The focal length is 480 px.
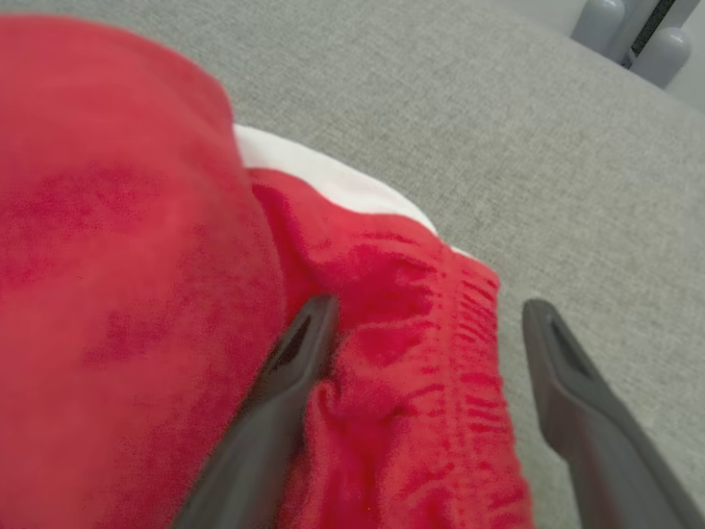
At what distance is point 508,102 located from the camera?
0.592 feet

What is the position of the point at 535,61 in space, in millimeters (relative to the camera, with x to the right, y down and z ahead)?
(80, -90, 200)

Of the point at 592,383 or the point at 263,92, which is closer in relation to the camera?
the point at 592,383

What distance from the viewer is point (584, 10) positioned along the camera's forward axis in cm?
42.4

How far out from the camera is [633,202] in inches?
6.23

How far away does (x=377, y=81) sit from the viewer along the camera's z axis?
0.586ft

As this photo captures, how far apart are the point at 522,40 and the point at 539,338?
17.2 centimetres

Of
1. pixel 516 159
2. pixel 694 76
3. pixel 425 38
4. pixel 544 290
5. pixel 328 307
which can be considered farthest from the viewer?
pixel 694 76

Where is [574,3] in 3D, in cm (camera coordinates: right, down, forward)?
(21.2, -25.2, 42.9)

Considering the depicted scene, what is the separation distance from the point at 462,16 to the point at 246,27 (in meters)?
0.09

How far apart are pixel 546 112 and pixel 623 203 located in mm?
49

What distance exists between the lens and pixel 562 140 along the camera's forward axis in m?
0.17

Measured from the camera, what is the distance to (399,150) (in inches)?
6.38

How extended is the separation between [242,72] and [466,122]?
8.1 centimetres

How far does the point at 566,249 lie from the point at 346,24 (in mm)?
126

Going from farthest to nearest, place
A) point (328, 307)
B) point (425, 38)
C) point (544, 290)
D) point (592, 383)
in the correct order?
1. point (425, 38)
2. point (544, 290)
3. point (328, 307)
4. point (592, 383)

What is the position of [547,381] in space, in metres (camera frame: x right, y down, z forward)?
(0.034, 0.021, 0.078)

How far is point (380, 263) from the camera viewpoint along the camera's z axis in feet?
0.34

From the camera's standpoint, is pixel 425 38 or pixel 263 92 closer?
pixel 263 92

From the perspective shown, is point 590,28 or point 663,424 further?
point 590,28

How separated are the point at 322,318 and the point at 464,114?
0.368ft

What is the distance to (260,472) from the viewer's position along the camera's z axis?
0.07m

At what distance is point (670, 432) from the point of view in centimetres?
11.7
